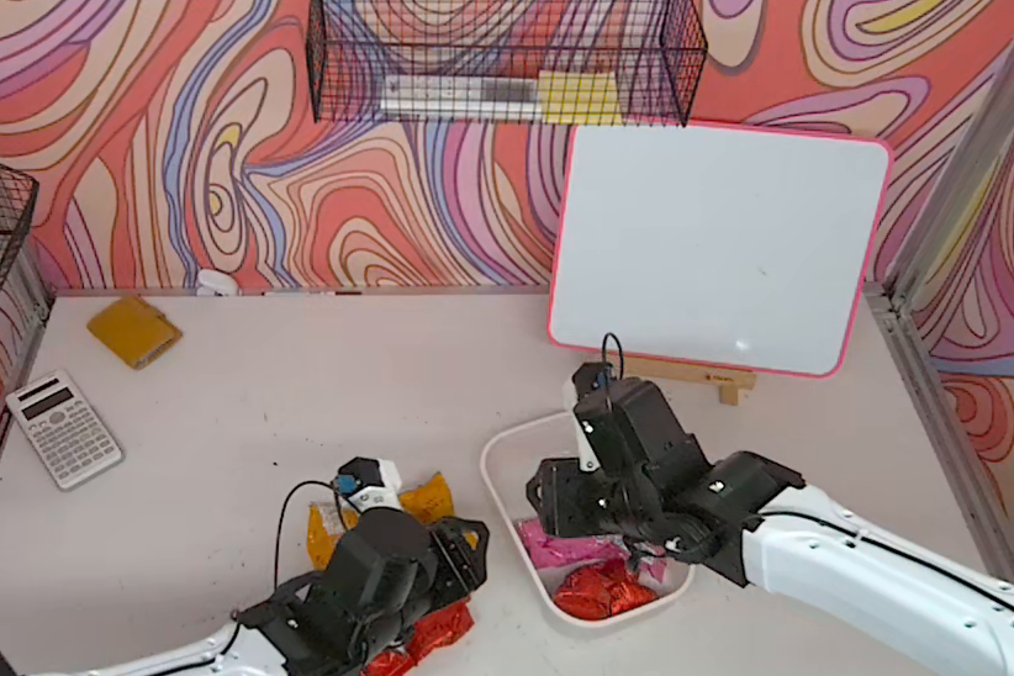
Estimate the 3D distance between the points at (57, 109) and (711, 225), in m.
0.76
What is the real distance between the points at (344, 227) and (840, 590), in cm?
81.1
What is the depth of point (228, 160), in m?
1.11
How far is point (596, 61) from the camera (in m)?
1.03
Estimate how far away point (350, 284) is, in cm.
125.9
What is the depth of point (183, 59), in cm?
101.0
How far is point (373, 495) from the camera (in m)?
0.79
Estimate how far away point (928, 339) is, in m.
1.22
